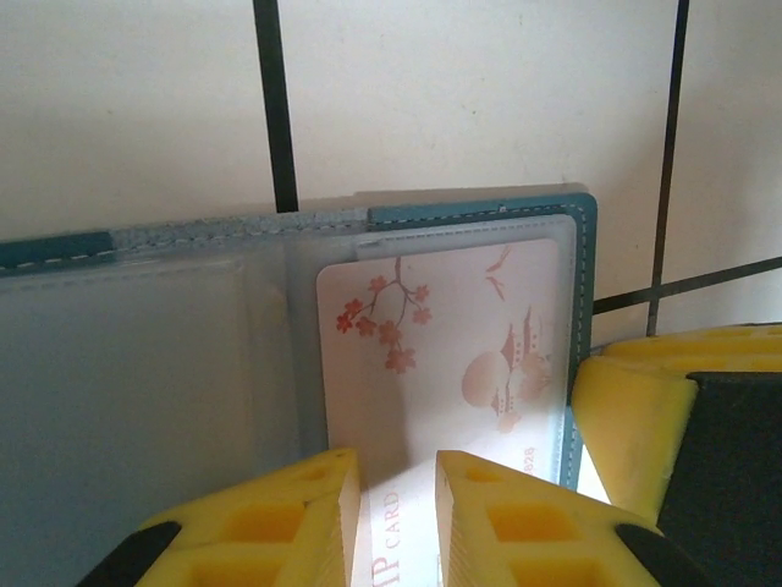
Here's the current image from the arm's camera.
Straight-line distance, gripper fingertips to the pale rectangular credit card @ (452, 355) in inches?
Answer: 1.1 inches
